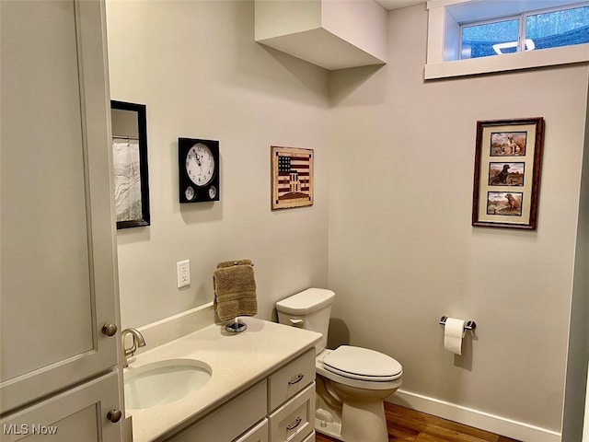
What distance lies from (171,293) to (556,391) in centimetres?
218

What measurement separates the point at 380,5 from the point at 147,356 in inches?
93.1

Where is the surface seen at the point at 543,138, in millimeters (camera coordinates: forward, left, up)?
(2371, -1354, 448)

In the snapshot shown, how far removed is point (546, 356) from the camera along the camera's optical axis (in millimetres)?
2471

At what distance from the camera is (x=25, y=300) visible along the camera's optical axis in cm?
88

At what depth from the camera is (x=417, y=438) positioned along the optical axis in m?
2.59

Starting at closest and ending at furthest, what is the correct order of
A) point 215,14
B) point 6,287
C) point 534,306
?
point 6,287 → point 215,14 → point 534,306

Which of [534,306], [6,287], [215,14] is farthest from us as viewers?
[534,306]

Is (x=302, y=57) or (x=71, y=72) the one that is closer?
(x=71, y=72)

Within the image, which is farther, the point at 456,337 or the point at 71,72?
the point at 456,337

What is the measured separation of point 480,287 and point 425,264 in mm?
350

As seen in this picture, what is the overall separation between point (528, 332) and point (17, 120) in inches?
104

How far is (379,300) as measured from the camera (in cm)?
299

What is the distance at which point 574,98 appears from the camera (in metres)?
2.29

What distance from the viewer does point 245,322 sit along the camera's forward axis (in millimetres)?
2207

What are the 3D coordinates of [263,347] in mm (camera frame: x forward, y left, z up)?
(1886, 133, -547)

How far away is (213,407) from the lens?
1.46 meters

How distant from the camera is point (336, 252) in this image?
10.3 ft

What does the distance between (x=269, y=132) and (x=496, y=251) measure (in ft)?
4.92

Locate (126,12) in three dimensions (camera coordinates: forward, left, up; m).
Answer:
(1.68, 0.65, 0.80)

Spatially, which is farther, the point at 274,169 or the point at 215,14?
the point at 274,169

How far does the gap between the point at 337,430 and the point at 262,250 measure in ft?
3.87

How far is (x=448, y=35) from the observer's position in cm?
269
